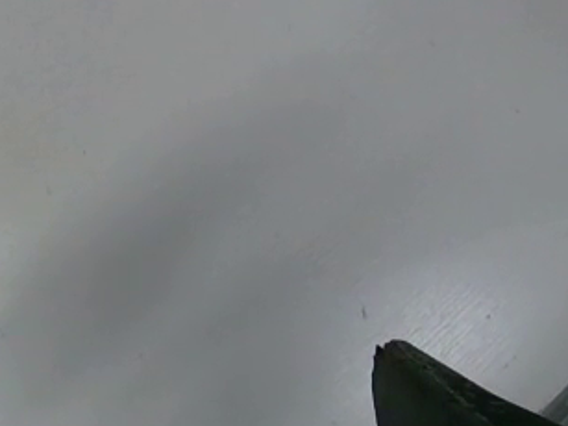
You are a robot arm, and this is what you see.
camera-to-spot at pixel (555, 247) distance ... 42.1 cm.
estimated depth of the spot at pixel (219, 200) ... 35.8 cm.
the spot at pixel (160, 160) z distance from camera ... 35.0 cm.
